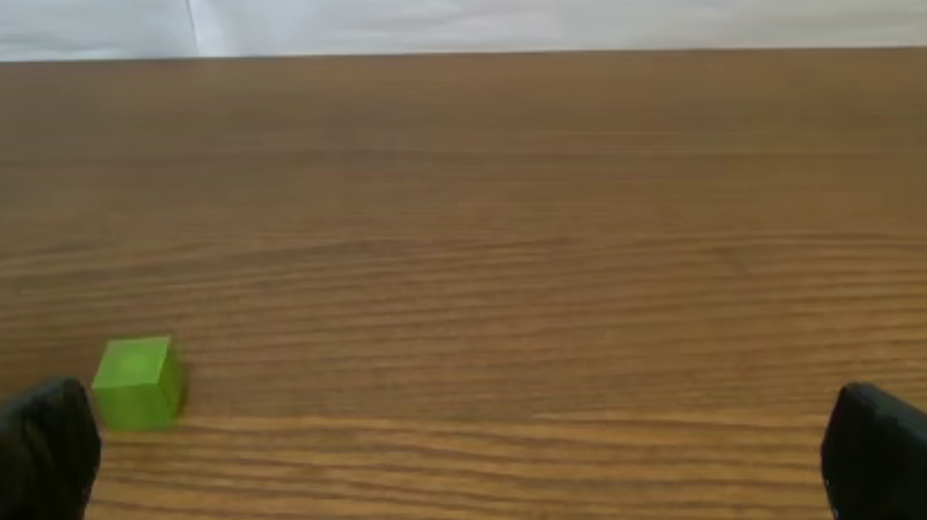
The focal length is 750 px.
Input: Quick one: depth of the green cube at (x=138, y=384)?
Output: About 11.6 in.
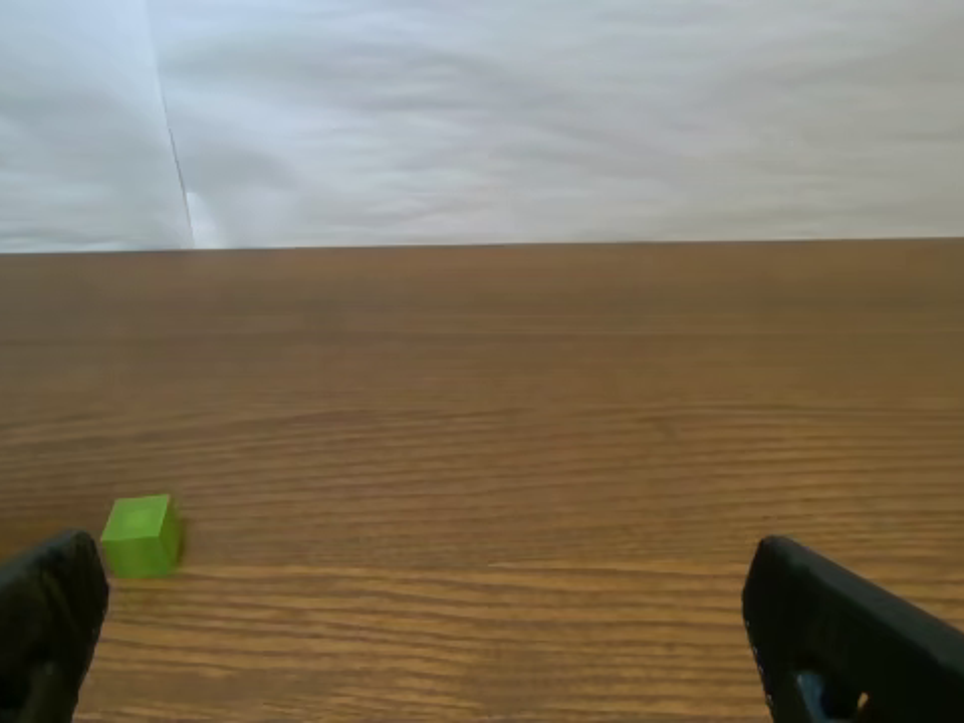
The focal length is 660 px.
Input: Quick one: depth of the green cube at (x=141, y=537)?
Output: About 11.6 in.
